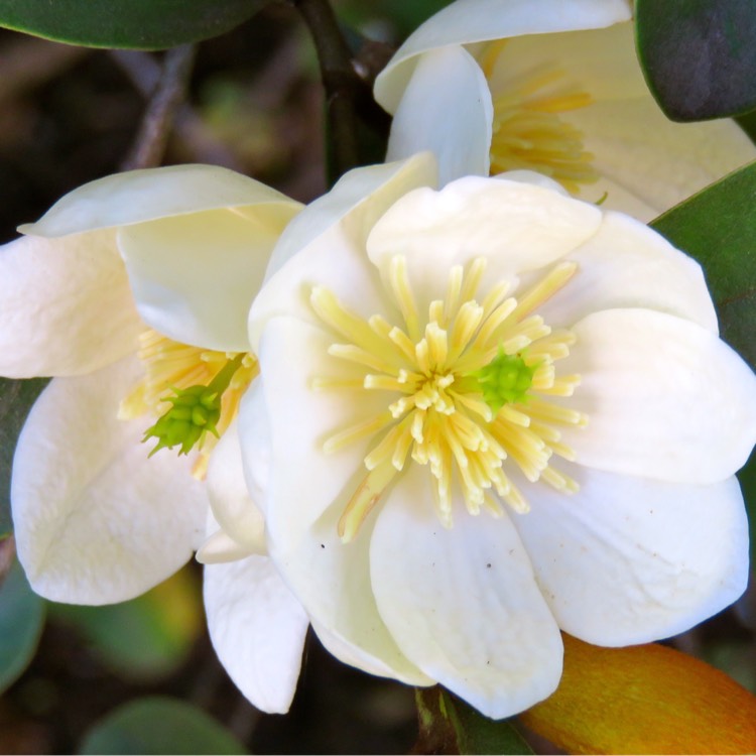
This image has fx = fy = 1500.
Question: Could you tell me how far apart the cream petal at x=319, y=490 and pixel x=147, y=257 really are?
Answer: 0.036 metres

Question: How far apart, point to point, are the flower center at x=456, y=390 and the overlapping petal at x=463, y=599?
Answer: 0.027 metres

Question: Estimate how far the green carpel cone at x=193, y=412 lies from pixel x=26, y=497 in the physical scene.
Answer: 0.030 metres

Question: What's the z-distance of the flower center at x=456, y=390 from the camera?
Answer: 0.198 metres

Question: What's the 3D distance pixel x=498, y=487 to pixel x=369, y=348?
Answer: 0.024 metres

